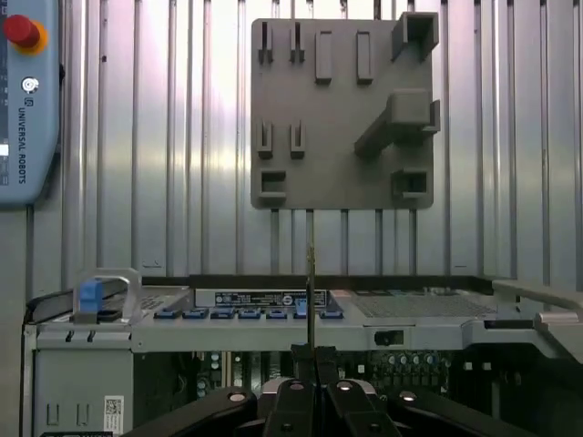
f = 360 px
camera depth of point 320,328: 241 mm
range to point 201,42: 416 mm
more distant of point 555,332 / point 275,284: point 275,284
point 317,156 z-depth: 408 mm
